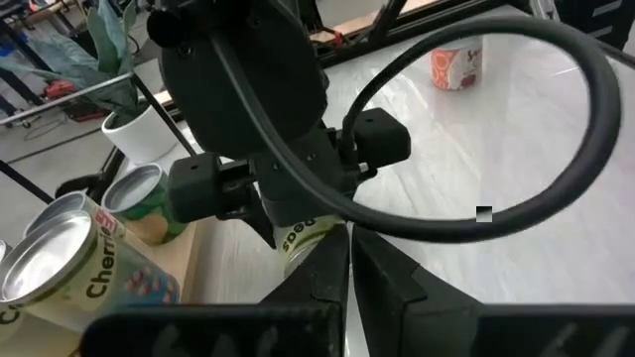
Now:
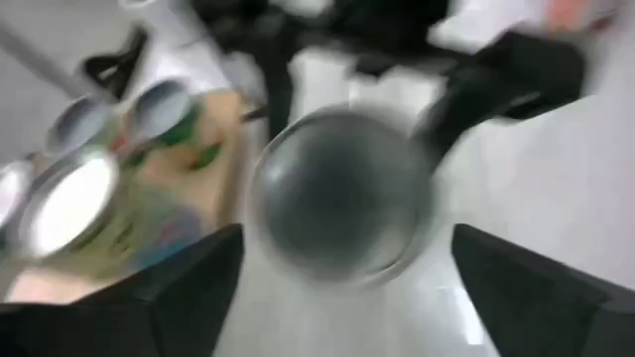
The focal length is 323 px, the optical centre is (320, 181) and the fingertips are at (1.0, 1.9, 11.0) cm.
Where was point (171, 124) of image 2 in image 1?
[144, 195]
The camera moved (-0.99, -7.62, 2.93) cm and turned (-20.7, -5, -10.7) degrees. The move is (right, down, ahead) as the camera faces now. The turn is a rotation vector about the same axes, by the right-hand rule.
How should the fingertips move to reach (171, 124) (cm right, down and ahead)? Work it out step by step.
In image 1: (144, 195)
Lens distortion: small
Corrected for the turn = (144, 195) rotated by (20.7, 5, 10.7) degrees = (180, 45)
Parallax in y = 45 - 124 = -79 px
Pixels from centre = 45 - 181 = -136 px
Depth = (focal length * move down - pixels from centre * move ahead) / parallax = (323 * (-7.62) - (-136) * 2.93) / (-79) = (-2461.26 - (-398.48)) / (-79) = -2062.78 / (-79) = 26.1 cm
Right of the camera ≈ -12.2 cm
Down from the camera ≈ -4.7 cm
From the fingertips = (right, down, depth) - fingertips = (-12.2, -4.7, 26.1) - (1.0, 1.9, 11.0) = (-13.2, -6.6, 15.1) cm
If I closed now, would that point be between the fingertips? no
